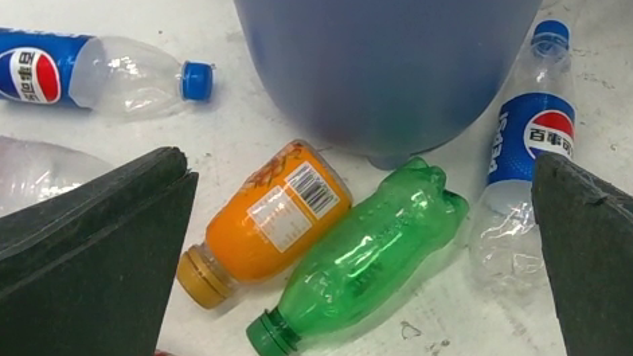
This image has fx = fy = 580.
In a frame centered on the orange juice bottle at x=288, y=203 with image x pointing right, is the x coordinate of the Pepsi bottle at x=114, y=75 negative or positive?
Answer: Negative.
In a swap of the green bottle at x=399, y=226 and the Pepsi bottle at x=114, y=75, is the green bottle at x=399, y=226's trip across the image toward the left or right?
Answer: Left.
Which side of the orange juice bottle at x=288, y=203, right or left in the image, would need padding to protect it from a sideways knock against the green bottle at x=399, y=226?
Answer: Right.
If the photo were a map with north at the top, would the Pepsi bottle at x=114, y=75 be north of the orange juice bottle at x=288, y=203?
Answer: Yes.
